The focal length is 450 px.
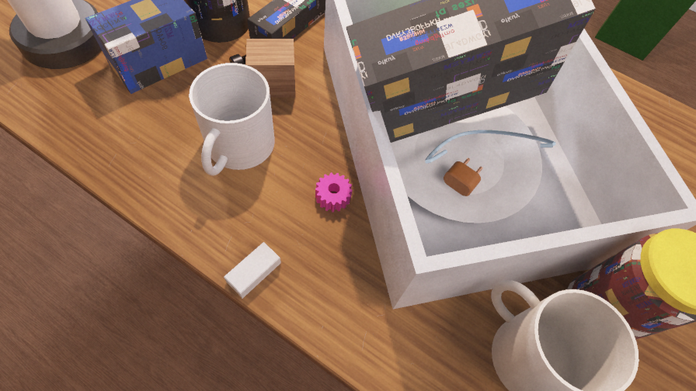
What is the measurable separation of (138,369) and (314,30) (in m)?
1.031

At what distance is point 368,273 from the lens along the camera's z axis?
1.657 feet

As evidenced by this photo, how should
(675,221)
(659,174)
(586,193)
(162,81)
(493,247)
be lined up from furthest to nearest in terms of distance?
(162,81), (586,193), (659,174), (675,221), (493,247)

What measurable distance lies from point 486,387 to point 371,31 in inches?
14.70

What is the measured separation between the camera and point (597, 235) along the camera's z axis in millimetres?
415

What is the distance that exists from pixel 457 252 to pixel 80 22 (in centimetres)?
58.2

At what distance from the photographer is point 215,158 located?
1.800 feet

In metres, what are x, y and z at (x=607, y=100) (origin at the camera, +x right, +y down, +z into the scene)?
(0.301, -0.111, 0.518)

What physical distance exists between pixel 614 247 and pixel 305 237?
329 millimetres

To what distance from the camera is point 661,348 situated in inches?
19.32

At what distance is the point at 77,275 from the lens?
1311 millimetres

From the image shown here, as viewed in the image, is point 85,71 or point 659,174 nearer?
point 659,174

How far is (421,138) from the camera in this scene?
1.947 ft

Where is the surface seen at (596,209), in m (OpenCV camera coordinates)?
(0.314, 0.017, 0.562)

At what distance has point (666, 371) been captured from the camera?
479mm

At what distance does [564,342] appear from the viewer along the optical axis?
1.579 feet
